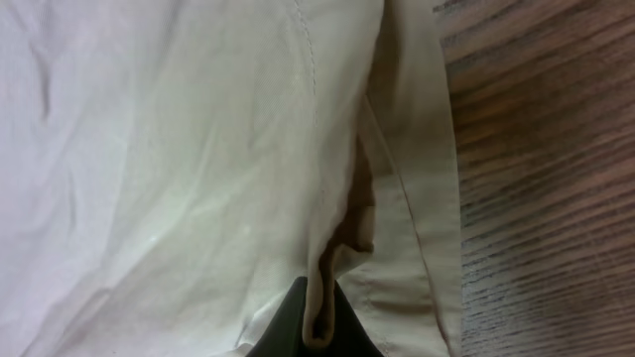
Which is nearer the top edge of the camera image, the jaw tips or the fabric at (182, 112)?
The fabric at (182, 112) is closer to the top edge than the jaw tips.
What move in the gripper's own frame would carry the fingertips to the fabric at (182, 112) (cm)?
To get to the fabric at (182, 112): 5.9 cm left, 3.8 cm up and 6.9 cm forward.
